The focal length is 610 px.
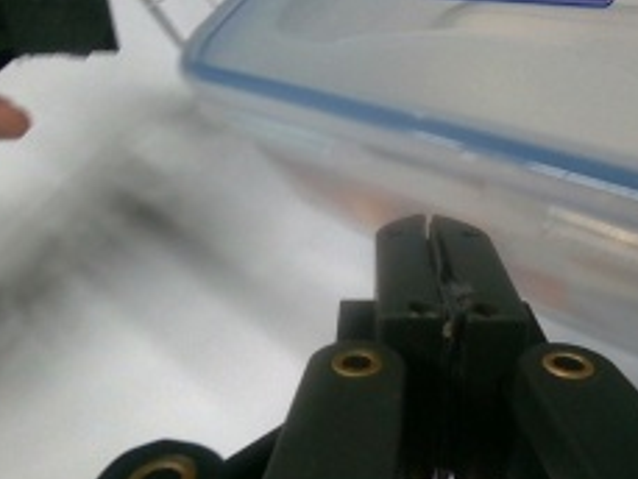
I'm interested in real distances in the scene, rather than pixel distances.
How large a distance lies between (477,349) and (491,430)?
0.037ft

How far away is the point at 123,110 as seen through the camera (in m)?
0.355

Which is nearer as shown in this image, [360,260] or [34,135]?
[360,260]

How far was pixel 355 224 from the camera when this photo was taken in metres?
0.221

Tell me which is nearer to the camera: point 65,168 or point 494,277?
point 494,277

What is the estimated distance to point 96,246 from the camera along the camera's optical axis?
0.286 metres

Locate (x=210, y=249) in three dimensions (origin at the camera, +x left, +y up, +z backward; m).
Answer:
(0.043, -0.004, -0.249)

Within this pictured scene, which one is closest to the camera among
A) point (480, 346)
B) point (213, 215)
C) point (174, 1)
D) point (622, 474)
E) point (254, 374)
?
point (622, 474)

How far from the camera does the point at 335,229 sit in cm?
22.4

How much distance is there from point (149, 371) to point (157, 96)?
180mm

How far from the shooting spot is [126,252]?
274 millimetres

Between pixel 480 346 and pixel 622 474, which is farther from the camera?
pixel 480 346

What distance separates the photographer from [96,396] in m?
0.228

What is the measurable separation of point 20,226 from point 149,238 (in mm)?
97

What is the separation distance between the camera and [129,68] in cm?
38.7

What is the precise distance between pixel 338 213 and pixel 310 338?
5.2cm

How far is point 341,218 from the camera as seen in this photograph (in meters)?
0.225

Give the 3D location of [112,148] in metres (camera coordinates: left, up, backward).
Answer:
(0.109, 0.049, -0.334)

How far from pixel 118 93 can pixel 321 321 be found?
0.238 meters

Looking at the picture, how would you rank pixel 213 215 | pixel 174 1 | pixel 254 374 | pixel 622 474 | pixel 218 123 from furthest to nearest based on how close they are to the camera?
1. pixel 174 1
2. pixel 218 123
3. pixel 213 215
4. pixel 254 374
5. pixel 622 474

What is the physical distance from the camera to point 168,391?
0.214 meters

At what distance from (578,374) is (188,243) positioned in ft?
0.688

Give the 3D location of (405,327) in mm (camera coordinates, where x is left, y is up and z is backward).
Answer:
(-11, -11, -77)
